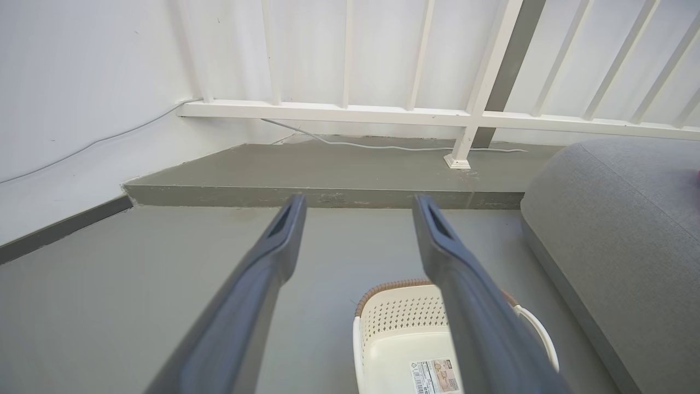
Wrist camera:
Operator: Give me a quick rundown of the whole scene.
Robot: The camera looks past two gripper fingers at a grey floor with a raised grey ledge and a white railing behind it. A cream basket with a brown rim sits at the lower part of the view, and a grey upholstered piece is on the right. A thin white cable runs along the wall on the left and across the ledge.
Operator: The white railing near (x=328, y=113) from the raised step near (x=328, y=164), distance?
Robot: 17.5 centimetres
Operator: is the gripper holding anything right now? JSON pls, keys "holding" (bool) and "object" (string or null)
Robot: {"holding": false, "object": null}
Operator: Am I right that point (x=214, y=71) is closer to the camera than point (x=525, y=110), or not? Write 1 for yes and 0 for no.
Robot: 1
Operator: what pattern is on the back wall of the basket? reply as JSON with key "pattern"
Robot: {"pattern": "rows of small holes"}
